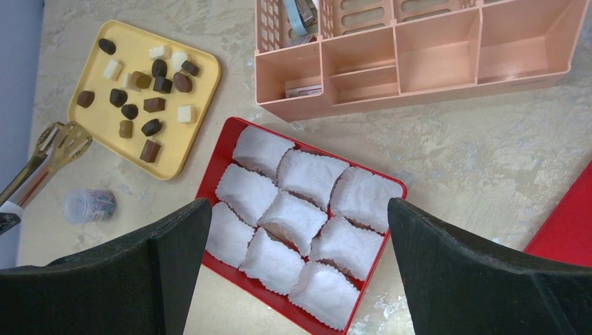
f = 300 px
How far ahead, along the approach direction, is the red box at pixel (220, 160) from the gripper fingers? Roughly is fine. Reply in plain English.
Along the gripper's pointing direction, the red box at pixel (220, 160) lies ahead of the fingertips by 0.20 metres.

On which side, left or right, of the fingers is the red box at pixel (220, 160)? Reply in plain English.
The red box at pixel (220, 160) lies to the gripper's left.

